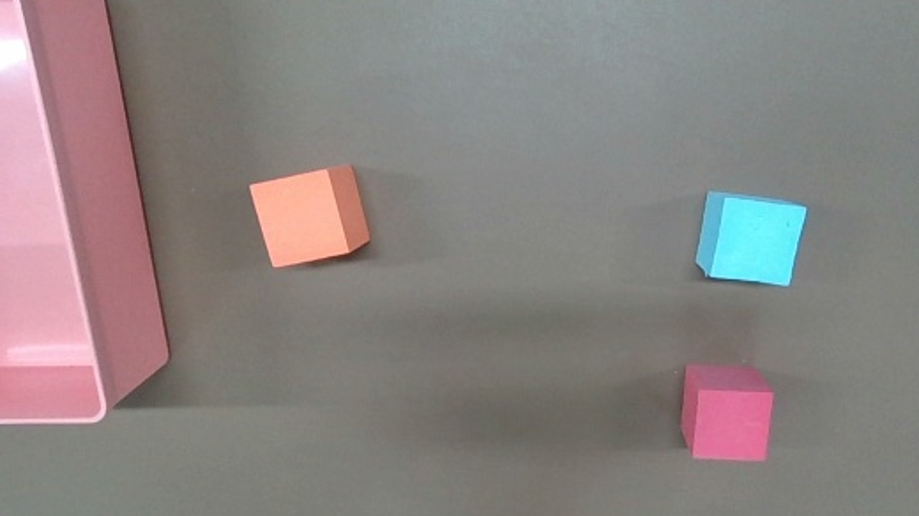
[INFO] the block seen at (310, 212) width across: 7.4 cm
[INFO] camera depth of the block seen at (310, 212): 49.5 cm
